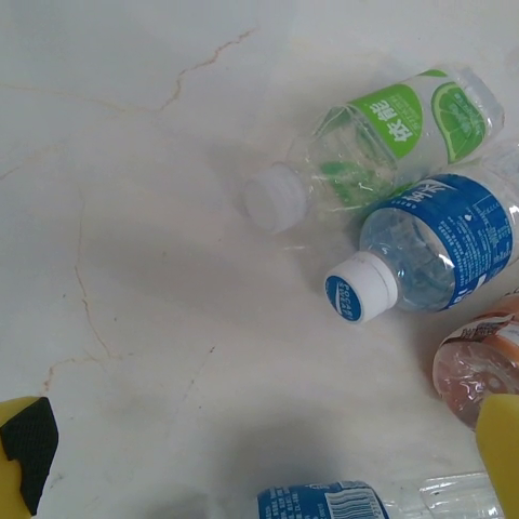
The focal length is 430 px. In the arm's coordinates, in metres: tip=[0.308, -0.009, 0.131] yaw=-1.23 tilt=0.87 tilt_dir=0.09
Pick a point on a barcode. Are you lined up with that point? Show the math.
Barcode: pixel (357, 503)
Spot straight below the gripper: (195, 425)
Offset right in the image ≈ 0.055 m
Offset up in the image ≈ -0.028 m
Image right, in the arm's axes = (cos(yaw), sin(yaw)) = (cos(-1.23), sin(-1.23)) = (0.334, -0.942)
Image up, in the arm's axes = (-sin(yaw), cos(yaw)) = (0.942, 0.334)
Move = offset right · image right + offset up · image up = 0.055 · (0.334, -0.942) + (-0.028) · (0.942, 0.334) = (-0.008, -0.061) m
Target = tip + move = (0.308, -0.009) + (-0.008, -0.061) = (0.300, -0.070) m
Length of the move = √((-0.008)² + (-0.061)²) = 0.062 m
Lined up (within 0.02 m)? 0.062 ≥ 0.02, so no
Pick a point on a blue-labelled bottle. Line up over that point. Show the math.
Blue-labelled bottle: pixel (441, 238)
Spot straight below the gripper: (195, 425)
Offset right in the image ≈ 0.100 m
Offset up in the image ≈ 0.077 m
Image right, in the arm's axes = (cos(yaw), sin(yaw)) = (cos(-1.23), sin(-1.23)) = (0.334, -0.942)
Image up, in the arm's axes = (-sin(yaw), cos(yaw)) = (0.942, 0.334)
Move = offset right · image right + offset up · image up = 0.100 · (0.334, -0.942) + 0.077 · (0.942, 0.334) = (0.106, -0.068) m
Target = tip + move = (0.308, -0.009) + (0.106, -0.068) = (0.414, -0.077) m
Length of the move = √(0.106² + (-0.068)²) = 0.126 m
Lined up already (within 0.02 m)? 0.126 ≥ 0.02, so no
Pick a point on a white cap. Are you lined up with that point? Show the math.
White cap: pixel (361, 289)
Spot straight below the gripper: (195, 425)
Offset right in the image ≈ 0.066 m
Offset up in the image ≈ 0.056 m
Image right, in the arm's axes = (cos(yaw), sin(yaw)) = (cos(-1.23), sin(-1.23)) = (0.334, -0.942)
Image up, in the arm's axes = (-sin(yaw), cos(yaw)) = (0.942, 0.334)
Move = offset right · image right + offset up · image up = 0.066 · (0.334, -0.942) + 0.056 · (0.942, 0.334) = (0.075, -0.043) m
Target = tip + move = (0.308, -0.009) + (0.075, -0.043) = (0.383, -0.052) m
Length of the move = √(0.075² + (-0.043)²) = 0.086 m
Lined up (within 0.02 m)? 0.086 ≥ 0.02, so no
